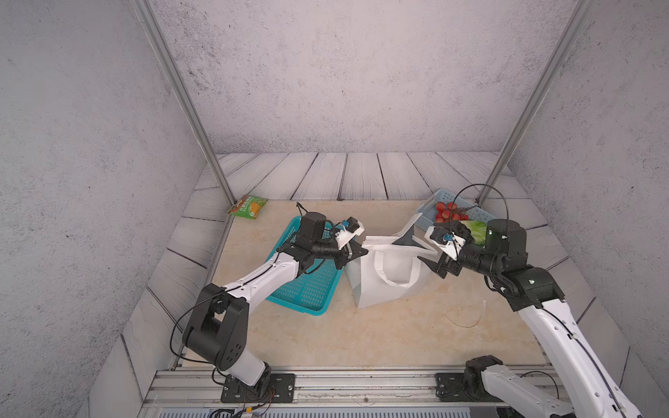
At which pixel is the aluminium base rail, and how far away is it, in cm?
(375, 385), 76.1 cm
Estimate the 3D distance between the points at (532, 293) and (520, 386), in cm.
23.7
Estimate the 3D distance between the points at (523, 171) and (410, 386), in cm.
85.2
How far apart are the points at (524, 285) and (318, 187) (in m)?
0.90
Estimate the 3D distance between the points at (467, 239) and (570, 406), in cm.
34.1
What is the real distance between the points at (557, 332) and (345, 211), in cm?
88.1
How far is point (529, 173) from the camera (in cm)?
95.7
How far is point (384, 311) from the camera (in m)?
0.90
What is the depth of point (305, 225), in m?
0.67
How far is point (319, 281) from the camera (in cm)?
97.4
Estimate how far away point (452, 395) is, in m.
0.73
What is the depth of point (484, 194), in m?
1.22
